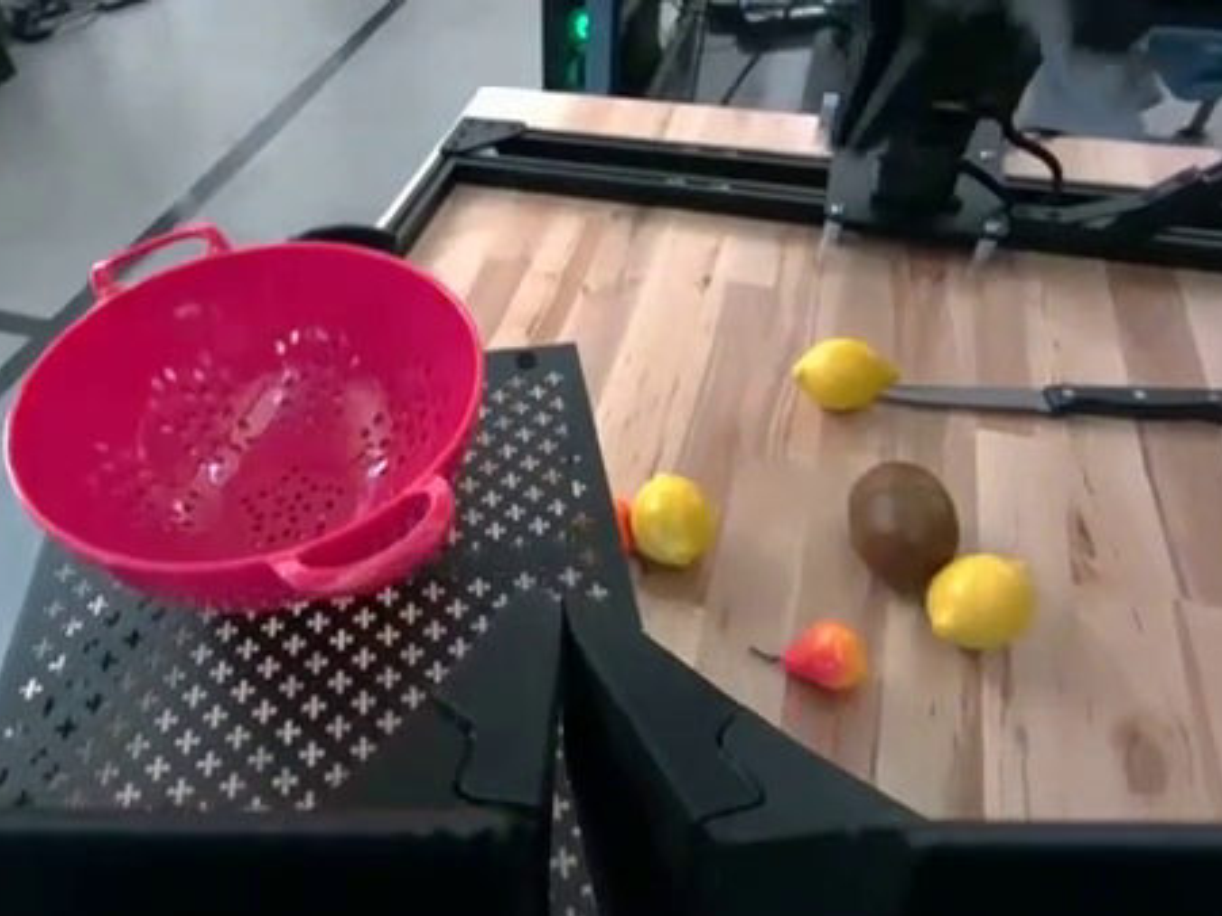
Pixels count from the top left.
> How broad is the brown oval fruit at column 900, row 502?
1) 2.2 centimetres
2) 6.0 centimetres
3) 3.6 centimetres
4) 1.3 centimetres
2) 6.0 centimetres
